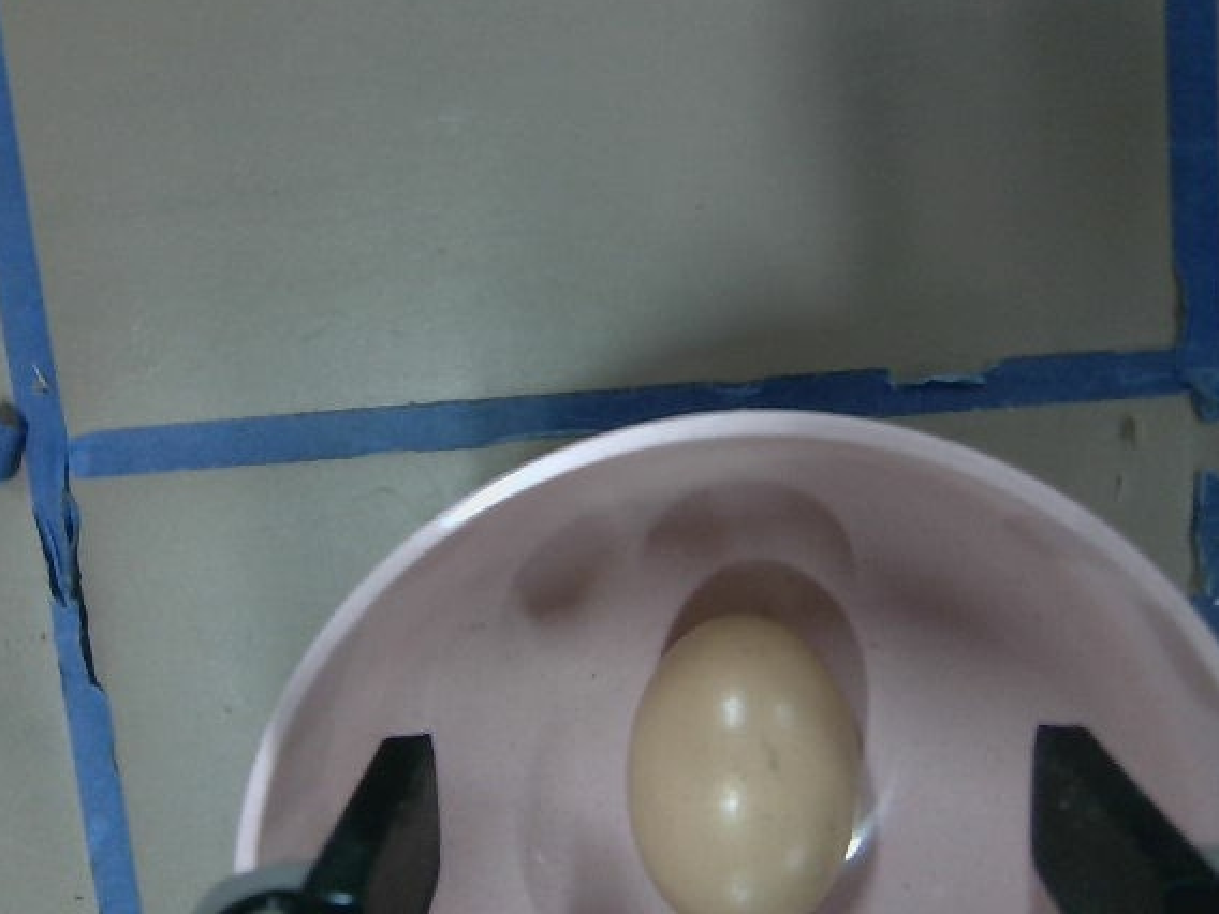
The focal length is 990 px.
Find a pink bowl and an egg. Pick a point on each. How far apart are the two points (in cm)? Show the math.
Pink bowl: at (975, 612), depth ≈ 18.1 cm
Egg: at (745, 762), depth ≈ 17.2 cm
Gap across the image ≈ 4.9 cm
Depth gap = 18.1 - 17.2 = 0.9 cm
Straight-line distance = √(gap across the image² + depth gap²) = √(4.9² + 0.9²) = 5.0 cm
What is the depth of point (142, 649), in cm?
21.1
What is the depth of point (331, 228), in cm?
19.8
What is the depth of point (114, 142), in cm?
19.7
